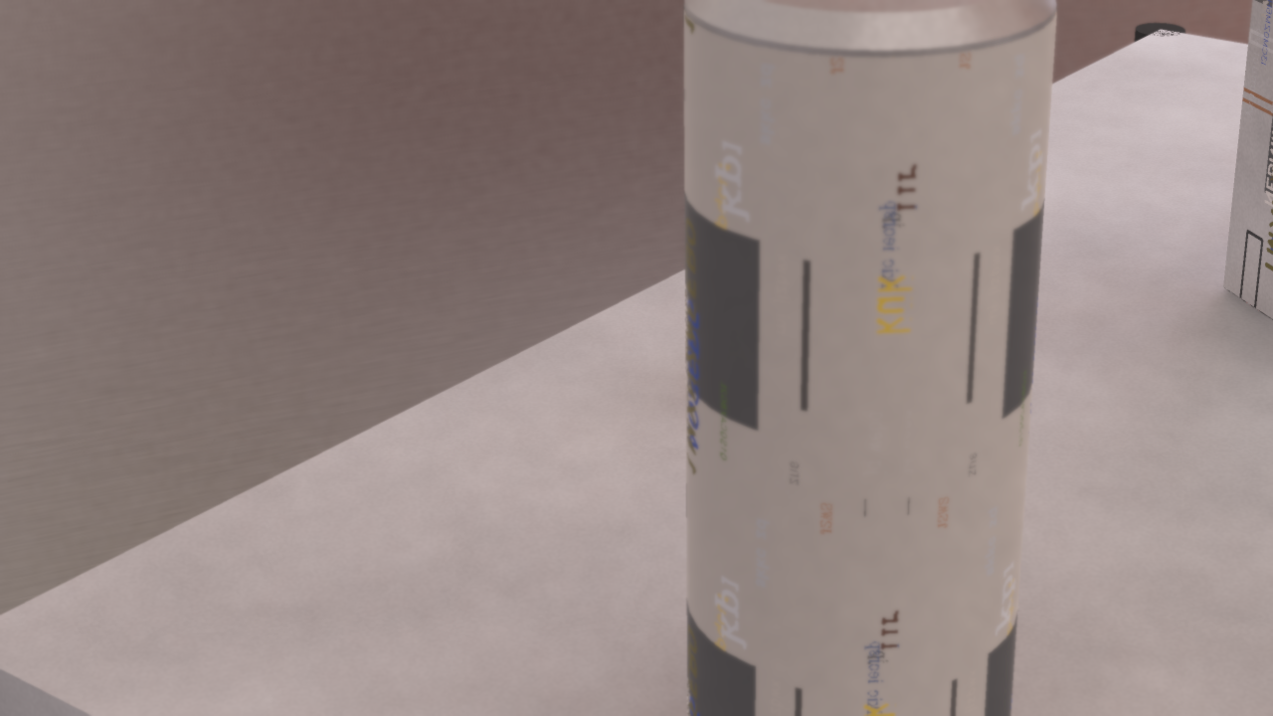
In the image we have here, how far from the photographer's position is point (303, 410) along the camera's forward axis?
1741 mm

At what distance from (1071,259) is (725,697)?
0.260m

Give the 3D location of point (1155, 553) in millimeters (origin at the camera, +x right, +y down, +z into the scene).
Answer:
(101, 38, 434)

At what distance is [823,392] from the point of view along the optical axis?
0.316 meters

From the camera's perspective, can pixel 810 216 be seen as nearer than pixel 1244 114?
Yes

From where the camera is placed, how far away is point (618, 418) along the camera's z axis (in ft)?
1.617

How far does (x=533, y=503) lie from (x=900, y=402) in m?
0.154

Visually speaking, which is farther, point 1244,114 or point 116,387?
point 116,387

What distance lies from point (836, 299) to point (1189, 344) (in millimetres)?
238

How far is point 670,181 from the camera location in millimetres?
2214

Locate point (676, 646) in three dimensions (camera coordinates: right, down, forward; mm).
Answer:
(7, 53, 405)

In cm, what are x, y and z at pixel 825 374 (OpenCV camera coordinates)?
(2.7, 0.2, 31.5)

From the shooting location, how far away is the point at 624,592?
0.423 meters

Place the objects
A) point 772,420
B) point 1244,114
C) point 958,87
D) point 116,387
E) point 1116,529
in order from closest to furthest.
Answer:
point 958,87, point 772,420, point 1116,529, point 1244,114, point 116,387

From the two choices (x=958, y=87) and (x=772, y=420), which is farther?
(x=772, y=420)

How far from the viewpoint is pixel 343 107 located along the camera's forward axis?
2.448 meters

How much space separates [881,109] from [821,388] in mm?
42

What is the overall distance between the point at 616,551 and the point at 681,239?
1.638 m

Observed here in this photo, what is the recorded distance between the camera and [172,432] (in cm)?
170.8

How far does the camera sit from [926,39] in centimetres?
29.6

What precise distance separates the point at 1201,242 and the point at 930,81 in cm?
30.9

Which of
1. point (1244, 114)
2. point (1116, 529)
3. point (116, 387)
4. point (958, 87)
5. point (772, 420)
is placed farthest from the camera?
point (116, 387)

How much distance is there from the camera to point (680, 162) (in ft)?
7.432
